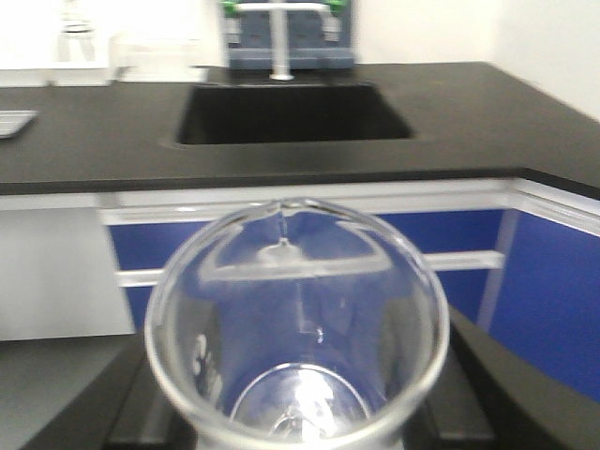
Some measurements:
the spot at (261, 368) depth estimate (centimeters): 12
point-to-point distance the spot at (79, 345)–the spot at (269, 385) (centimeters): 168
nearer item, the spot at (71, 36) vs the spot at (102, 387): spot at (102, 387)
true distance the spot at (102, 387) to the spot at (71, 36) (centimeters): 145
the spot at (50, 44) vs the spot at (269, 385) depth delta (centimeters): 116
